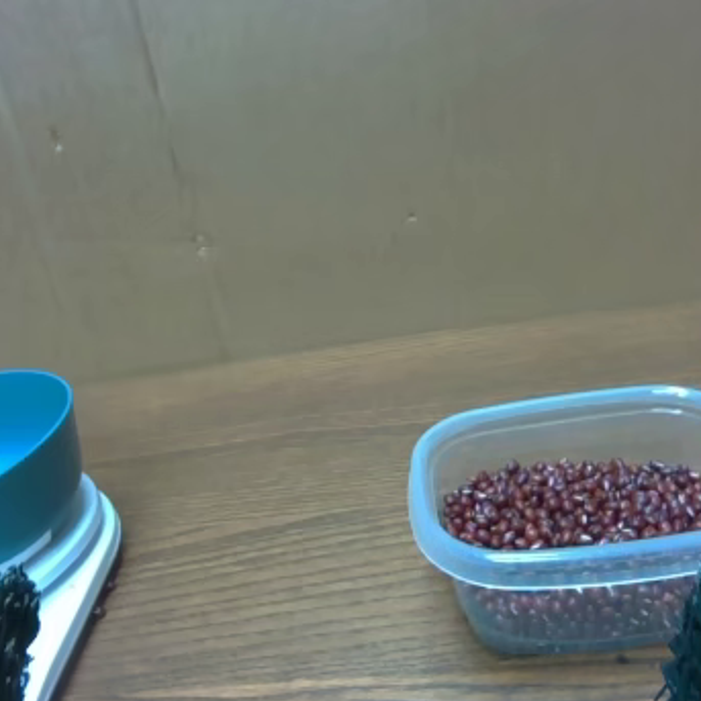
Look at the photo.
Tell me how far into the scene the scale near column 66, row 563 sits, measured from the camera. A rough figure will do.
352 millimeters.
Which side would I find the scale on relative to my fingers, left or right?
Left.
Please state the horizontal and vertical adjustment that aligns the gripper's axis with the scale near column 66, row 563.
Left: 159 millimeters / down: 171 millimeters.
